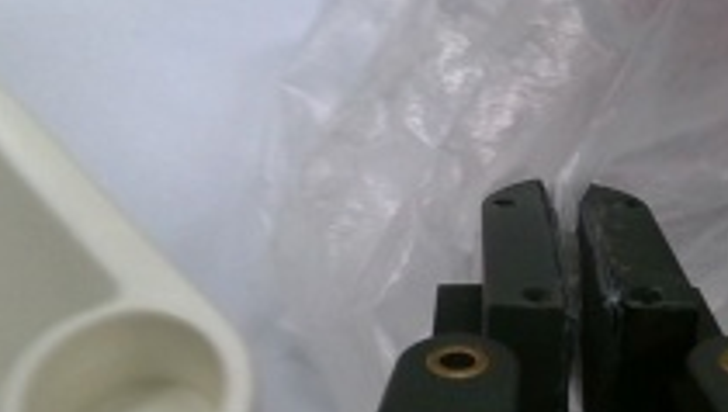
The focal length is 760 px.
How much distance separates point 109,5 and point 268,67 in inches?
1.99

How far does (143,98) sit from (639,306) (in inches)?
6.31

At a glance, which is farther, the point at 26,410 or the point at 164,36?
the point at 164,36

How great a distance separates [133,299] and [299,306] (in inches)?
3.72

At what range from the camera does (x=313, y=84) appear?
8.13 inches

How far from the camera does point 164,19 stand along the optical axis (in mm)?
227

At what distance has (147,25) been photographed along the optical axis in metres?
0.225

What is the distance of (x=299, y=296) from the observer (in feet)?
0.540

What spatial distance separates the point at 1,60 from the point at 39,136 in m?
0.144

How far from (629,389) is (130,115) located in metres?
0.157

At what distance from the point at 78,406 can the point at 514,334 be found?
4.1 centimetres

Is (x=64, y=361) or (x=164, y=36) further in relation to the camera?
(x=164, y=36)

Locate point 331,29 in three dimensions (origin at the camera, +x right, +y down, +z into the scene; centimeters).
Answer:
(-0.8, -5.0, 22.0)

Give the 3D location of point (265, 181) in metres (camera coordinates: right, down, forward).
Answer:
(-0.023, -0.006, 0.189)

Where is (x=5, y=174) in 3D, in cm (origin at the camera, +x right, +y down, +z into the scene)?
(-3.6, -0.3, 8.4)

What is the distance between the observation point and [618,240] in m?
0.087

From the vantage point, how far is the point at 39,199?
7.7cm

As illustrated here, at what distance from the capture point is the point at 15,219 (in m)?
0.090

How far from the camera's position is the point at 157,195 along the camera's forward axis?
0.185 m

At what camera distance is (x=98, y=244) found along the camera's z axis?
0.243 ft
